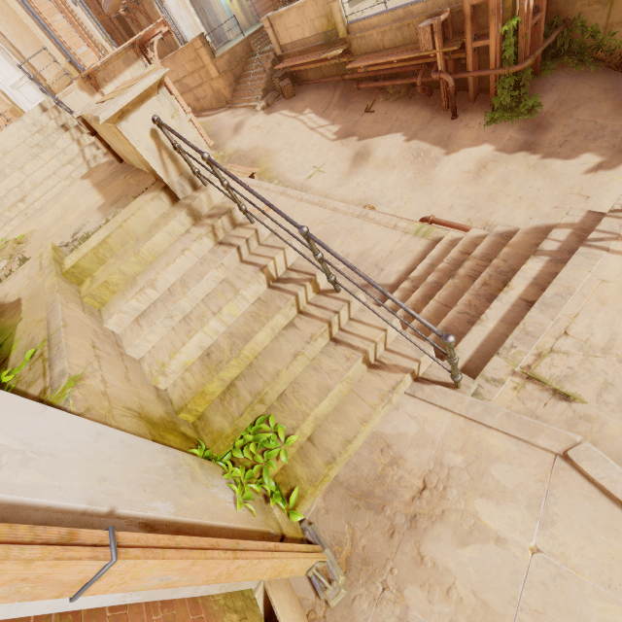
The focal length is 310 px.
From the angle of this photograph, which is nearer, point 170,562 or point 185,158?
point 170,562

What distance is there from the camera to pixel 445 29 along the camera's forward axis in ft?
30.9

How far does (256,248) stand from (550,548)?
13.2ft

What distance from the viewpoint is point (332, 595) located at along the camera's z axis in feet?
8.51

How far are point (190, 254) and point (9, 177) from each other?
30.9 feet

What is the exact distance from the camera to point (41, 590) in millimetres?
1072

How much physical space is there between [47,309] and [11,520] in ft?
9.62

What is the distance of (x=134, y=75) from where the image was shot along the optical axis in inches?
501

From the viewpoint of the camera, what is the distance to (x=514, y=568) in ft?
7.47

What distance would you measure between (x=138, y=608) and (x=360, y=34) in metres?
15.9

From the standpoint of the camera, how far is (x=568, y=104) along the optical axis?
29.6 feet

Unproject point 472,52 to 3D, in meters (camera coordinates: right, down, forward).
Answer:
(4.84, -7.72, 9.30)

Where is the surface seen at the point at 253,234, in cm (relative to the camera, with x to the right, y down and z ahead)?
(-75, -99, 404)

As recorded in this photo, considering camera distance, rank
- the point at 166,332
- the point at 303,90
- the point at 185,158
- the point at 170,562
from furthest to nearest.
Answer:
1. the point at 303,90
2. the point at 185,158
3. the point at 166,332
4. the point at 170,562

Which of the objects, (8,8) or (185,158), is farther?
(8,8)

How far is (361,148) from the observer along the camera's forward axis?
12.0m

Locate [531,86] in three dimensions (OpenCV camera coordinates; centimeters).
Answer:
(679, -690, 959)

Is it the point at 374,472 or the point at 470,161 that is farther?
the point at 470,161

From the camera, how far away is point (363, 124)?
1252 centimetres

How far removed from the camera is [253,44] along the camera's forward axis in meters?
16.9

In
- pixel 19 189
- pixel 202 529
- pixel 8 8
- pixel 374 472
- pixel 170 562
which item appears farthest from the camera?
pixel 8 8

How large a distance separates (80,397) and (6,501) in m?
1.24

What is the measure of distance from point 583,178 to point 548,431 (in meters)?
8.47
